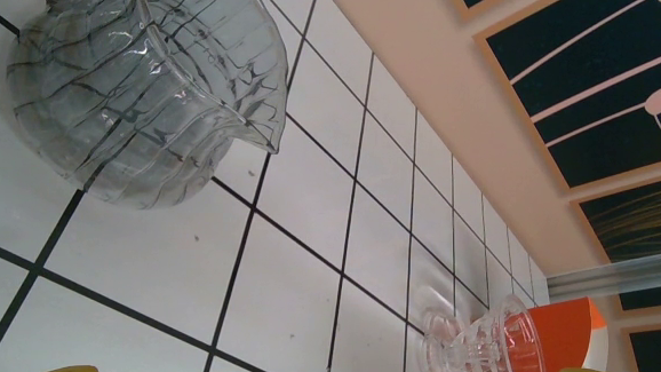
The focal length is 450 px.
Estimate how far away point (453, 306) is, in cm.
51.3
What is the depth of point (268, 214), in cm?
31.8
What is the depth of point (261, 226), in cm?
31.0
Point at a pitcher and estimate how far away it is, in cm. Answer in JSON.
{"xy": [138, 76], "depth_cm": 17.3}
